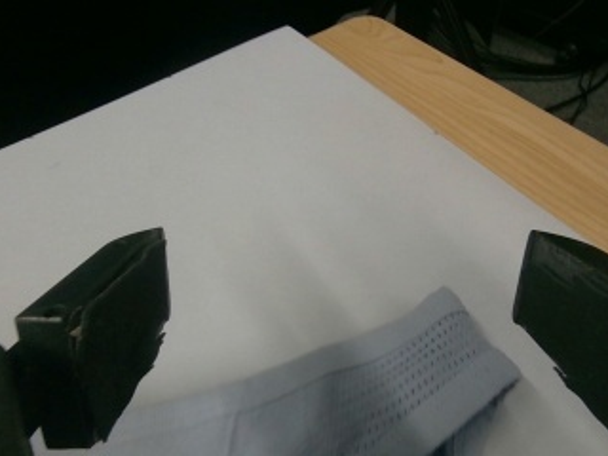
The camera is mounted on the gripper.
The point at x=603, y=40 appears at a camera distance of 47.9in.
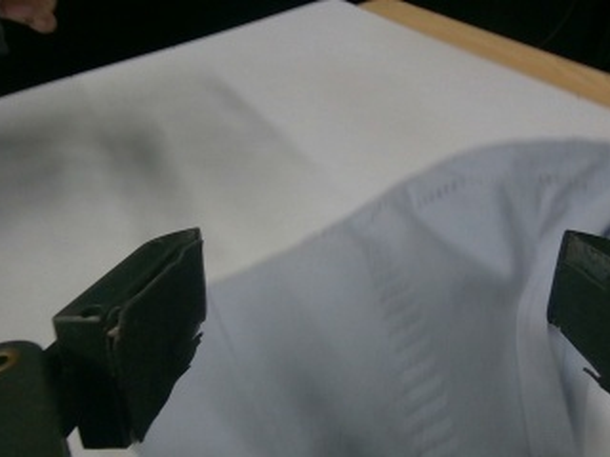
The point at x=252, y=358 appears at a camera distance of 7.8in.
